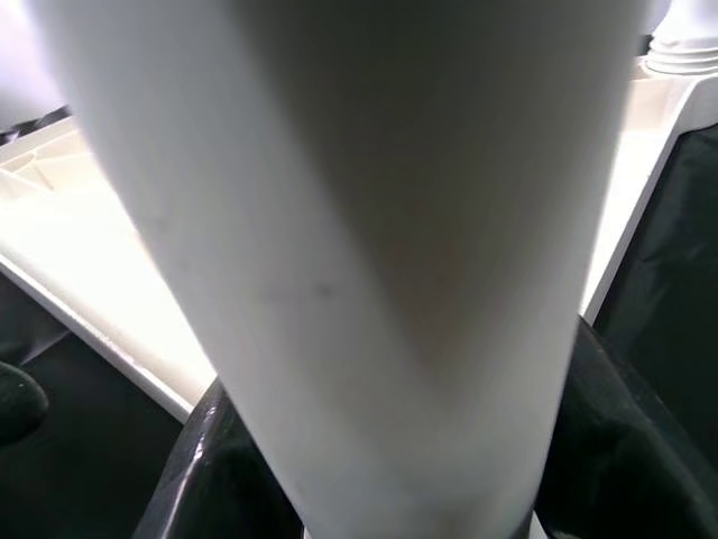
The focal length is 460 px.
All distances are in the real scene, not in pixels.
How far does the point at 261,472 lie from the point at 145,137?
0.046 metres

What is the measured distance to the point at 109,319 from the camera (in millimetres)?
223

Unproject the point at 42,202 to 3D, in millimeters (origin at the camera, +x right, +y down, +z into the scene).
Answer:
(-224, -42, 319)

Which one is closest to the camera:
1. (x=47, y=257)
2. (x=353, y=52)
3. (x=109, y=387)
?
(x=353, y=52)

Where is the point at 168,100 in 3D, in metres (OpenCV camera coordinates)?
(-0.018, -0.015, 0.042)

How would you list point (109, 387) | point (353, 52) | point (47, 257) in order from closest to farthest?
point (353, 52) < point (109, 387) < point (47, 257)

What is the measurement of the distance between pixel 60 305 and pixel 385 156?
23.9cm

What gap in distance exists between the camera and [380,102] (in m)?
0.041

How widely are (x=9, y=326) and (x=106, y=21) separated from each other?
0.246 metres

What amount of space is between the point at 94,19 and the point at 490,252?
4.3 cm

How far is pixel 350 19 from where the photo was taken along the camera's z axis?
0.038 m

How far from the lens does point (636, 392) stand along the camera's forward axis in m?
0.062

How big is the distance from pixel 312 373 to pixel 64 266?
0.862ft

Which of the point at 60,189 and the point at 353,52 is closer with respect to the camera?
the point at 353,52

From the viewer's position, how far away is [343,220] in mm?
45

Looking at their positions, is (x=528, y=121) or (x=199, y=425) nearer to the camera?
(x=528, y=121)

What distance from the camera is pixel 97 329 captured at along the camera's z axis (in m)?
0.216

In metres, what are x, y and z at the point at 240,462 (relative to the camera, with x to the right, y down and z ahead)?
(-0.016, 0.027, 0.062)

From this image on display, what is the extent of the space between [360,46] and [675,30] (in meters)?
0.399

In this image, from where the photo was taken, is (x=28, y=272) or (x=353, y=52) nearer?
(x=353, y=52)

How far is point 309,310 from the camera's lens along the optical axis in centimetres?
5.1

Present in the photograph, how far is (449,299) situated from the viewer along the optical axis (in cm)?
5.0

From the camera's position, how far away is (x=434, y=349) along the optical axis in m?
0.053
